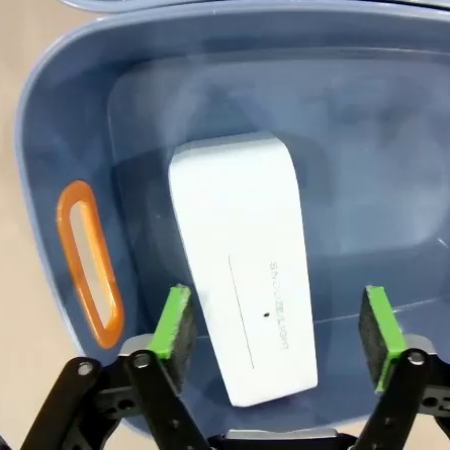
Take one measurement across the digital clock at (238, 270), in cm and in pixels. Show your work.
Real span: about 4.5 cm
Edge pixels: (193, 281), (305, 256)
Apparent span = sqrt((305 - 193)^2 + (281 - 256)^2) = 115 px
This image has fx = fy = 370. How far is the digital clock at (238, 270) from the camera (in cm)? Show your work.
Depth = focal length * real span / apparent span = 370 * 4.5 / 115 = 14.5 cm
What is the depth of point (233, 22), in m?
0.118
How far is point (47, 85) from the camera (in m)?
0.108
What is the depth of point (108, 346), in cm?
16.2
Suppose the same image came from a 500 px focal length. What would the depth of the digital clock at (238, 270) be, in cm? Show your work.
Depth = focal length * real span / apparent span = 500 * 4.5 / 115 = 19.6 cm
